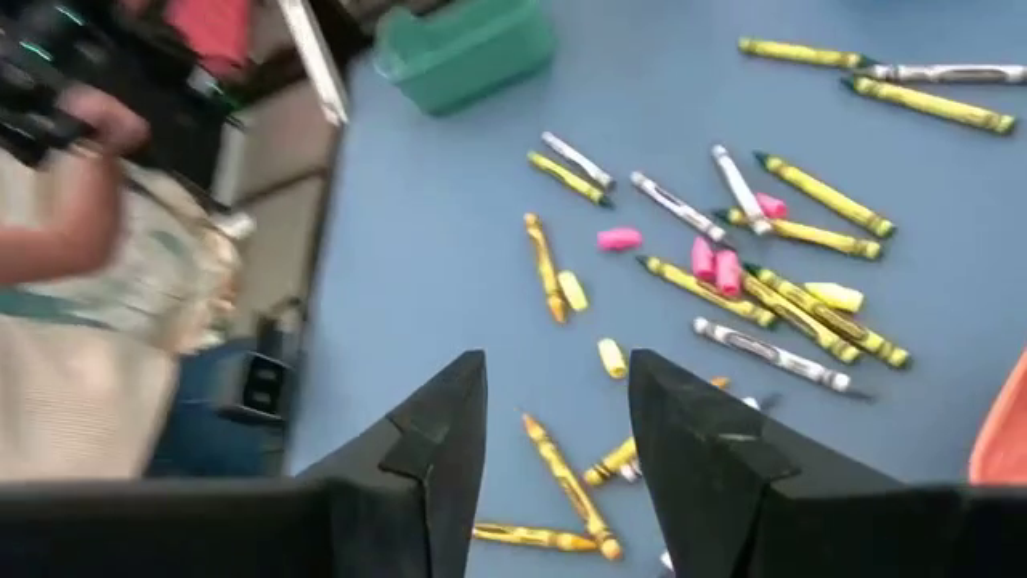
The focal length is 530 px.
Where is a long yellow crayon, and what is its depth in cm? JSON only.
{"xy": [799, 179], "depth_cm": 30.4}
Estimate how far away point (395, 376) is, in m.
0.379
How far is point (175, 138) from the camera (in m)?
0.658
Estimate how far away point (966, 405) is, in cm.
23.0
